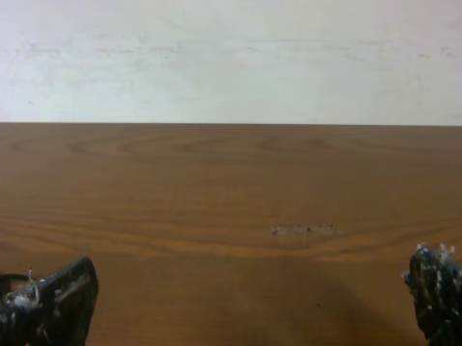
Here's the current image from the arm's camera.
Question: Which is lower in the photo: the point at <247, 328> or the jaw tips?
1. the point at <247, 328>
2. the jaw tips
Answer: 1.

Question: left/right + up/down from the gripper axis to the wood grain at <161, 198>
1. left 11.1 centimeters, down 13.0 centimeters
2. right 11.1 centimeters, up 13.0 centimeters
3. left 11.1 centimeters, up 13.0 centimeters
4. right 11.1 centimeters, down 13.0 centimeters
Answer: 1.

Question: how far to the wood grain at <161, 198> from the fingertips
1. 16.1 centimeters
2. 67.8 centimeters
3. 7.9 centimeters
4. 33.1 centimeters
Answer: 4.

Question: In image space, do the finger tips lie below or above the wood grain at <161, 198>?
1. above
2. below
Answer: 2.

